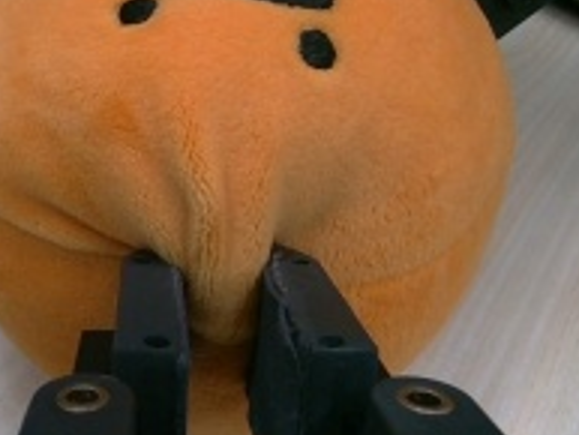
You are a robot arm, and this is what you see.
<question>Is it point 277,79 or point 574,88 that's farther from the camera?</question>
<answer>point 574,88</answer>
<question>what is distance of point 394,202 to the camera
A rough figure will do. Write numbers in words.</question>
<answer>eleven centimetres</answer>
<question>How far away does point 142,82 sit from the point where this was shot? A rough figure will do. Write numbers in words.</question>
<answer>eleven centimetres</answer>
